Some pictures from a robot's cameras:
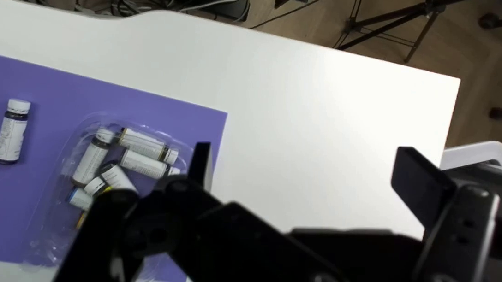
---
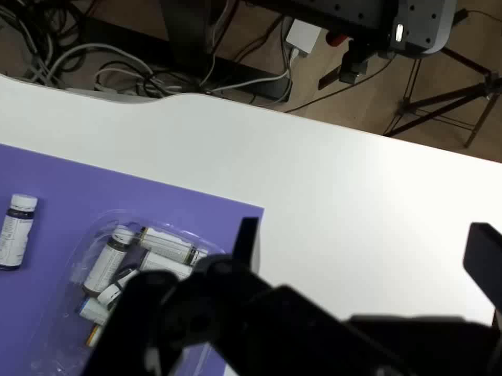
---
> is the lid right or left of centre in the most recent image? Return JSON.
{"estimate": "left"}
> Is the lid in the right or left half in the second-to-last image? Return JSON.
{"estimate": "left"}
